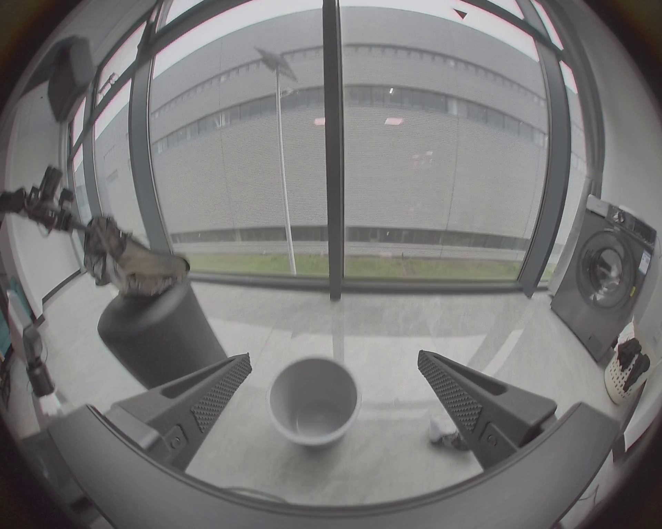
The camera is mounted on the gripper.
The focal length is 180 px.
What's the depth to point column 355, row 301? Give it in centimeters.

58.7 cm

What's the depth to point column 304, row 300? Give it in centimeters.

59.6 cm

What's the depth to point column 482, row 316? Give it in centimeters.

47.2 cm

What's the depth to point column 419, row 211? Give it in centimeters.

51.5 cm

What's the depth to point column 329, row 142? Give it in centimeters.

38.3 cm

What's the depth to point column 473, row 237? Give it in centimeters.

52.4 cm

